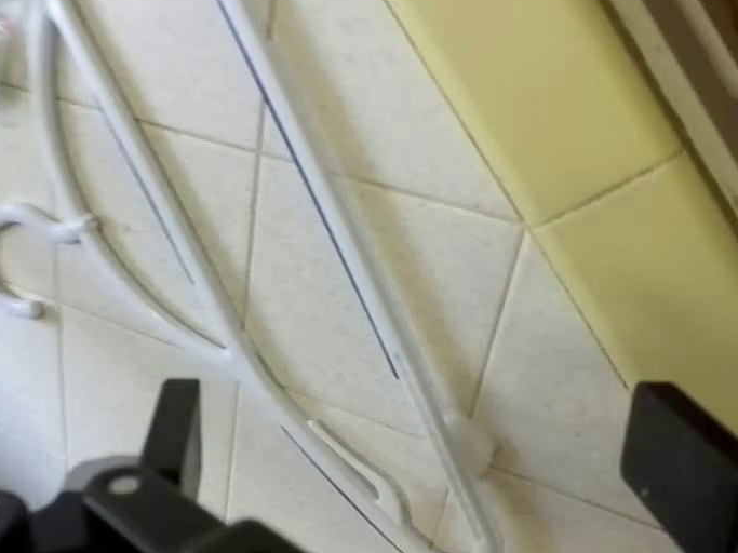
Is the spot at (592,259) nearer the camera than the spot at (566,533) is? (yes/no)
Yes.
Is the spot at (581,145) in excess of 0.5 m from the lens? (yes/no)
No.
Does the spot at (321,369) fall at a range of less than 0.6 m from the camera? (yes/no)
Yes.
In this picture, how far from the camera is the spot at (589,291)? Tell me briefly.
0.295 m.
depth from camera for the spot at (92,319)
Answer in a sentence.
That's 0.398 m.
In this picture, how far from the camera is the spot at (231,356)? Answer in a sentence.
It's roughly 0.366 m from the lens.
